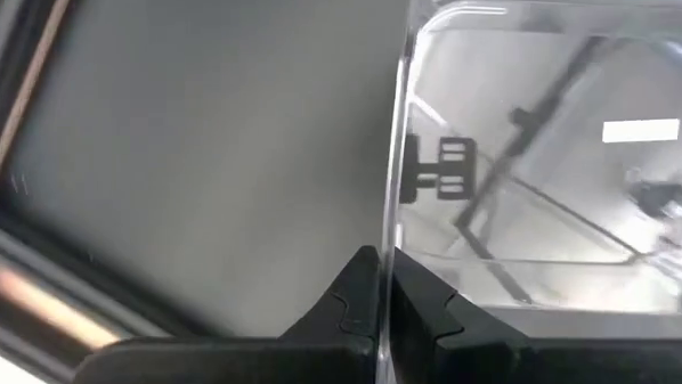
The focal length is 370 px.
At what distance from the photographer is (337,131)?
8.01 inches

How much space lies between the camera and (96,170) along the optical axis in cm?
22.3

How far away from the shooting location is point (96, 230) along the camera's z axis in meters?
0.229

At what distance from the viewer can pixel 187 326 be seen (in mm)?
232

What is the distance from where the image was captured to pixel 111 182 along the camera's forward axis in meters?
0.223

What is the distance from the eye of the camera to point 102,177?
0.224 metres

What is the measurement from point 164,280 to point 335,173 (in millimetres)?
126

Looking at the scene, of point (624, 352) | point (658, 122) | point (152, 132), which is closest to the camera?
point (624, 352)

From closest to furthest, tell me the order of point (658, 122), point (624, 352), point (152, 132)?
point (624, 352) < point (658, 122) < point (152, 132)

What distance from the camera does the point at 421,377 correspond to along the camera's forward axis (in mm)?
65

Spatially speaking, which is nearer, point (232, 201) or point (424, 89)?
point (424, 89)

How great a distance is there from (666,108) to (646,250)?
0.070 metres

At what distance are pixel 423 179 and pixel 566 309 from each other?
98 mm

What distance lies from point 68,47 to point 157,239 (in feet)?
0.397

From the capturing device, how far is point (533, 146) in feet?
0.586

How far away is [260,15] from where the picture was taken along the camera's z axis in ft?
0.656

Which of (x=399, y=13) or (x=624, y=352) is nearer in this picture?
(x=624, y=352)

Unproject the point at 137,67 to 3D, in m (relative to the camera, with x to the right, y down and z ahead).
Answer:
(-0.115, -0.070, 0.212)

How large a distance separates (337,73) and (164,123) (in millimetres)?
103

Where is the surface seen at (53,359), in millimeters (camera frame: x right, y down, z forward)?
(-176, 102, 227)

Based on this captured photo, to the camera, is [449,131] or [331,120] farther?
[331,120]

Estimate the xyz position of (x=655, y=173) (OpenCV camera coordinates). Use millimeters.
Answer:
(156, -9, 177)

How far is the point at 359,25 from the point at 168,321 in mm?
207
